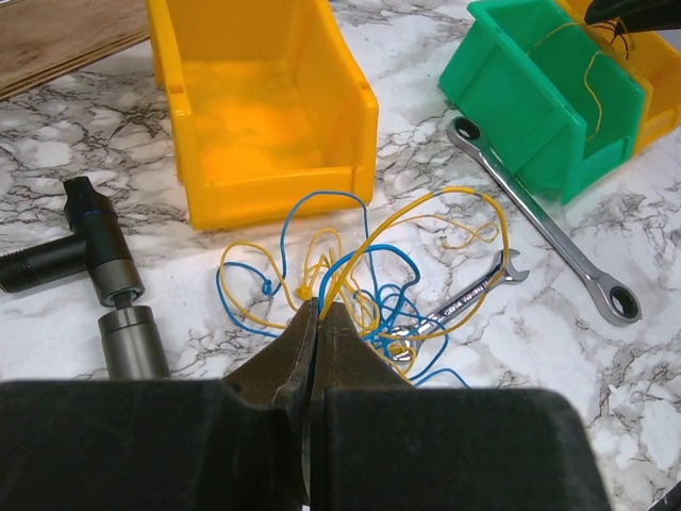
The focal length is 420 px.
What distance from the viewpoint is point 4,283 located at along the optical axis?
21.2 cm

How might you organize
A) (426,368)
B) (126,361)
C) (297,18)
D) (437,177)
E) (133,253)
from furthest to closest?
(437,177) → (297,18) → (426,368) → (133,253) → (126,361)

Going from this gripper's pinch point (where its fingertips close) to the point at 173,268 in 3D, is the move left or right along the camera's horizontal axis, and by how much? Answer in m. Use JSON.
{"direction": "left", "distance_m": 0.098}

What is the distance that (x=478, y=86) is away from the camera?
0.374 m

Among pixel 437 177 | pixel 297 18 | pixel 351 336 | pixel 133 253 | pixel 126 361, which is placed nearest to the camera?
pixel 351 336

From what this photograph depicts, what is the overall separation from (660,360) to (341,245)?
0.283m

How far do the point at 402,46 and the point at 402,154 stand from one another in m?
0.150

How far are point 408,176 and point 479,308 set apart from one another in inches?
4.81

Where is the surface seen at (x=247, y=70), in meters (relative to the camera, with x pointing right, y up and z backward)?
(-0.080, 0.158, -0.345)

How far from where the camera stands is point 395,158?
0.353 m

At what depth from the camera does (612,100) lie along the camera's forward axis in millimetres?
388

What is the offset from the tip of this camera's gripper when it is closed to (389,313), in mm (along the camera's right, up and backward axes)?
(38, -17, -135)

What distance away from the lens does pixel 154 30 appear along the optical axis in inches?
9.43

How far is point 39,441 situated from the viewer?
0.030m

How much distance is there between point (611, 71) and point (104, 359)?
0.466 meters

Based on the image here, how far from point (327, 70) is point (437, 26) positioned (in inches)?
9.67

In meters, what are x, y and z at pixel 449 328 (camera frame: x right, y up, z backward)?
(0.075, -0.048, -0.294)

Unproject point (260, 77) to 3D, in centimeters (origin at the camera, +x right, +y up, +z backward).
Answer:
(-6.9, 15.3, -34.6)

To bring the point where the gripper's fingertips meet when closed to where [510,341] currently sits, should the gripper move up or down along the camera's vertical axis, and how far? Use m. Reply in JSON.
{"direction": "down", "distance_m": 0.040}

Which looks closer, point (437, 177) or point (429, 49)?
point (437, 177)

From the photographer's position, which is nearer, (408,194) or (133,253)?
(133,253)

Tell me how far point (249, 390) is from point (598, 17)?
1.446ft

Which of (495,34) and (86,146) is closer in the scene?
(86,146)

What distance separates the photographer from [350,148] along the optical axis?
280 mm

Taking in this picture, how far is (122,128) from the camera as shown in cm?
28.9

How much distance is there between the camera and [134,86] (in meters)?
0.307

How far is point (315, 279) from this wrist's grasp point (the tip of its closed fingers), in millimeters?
132
